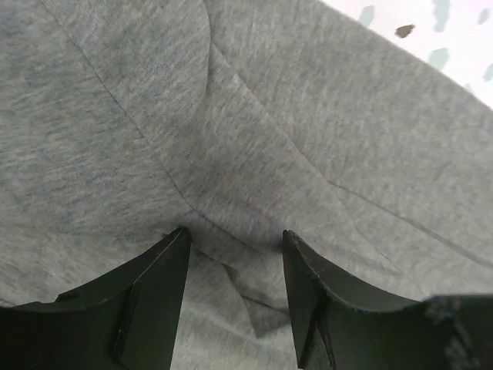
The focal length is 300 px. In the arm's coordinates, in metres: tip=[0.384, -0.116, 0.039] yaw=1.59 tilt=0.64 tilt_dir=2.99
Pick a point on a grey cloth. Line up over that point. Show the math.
Grey cloth: at (236, 121)
Going straight down, the gripper lands at: (233, 229)
Offset right in the picture ≈ 0.002 m
Offset up in the picture ≈ 0.056 m
Picture right, in the arm's axes = (cos(yaw), sin(yaw)) = (cos(1.59), sin(1.59)) = (-0.019, 1.000)
Picture up, in the arm's axes = (-sin(yaw), cos(yaw)) = (-1.000, -0.019)
Move = offset right × picture right + offset up × picture up = 0.002 × (-0.019, 1.000) + 0.056 × (-1.000, -0.019) = (-0.056, 0.001) m
New position = tip + move = (0.384, -0.116) + (-0.056, 0.001) = (0.328, -0.115) m
Distance to move = √((-0.056)² + 0.001²) = 0.056 m
Lined up already (within 0.02 m)? 0.056 ≥ 0.02, so no
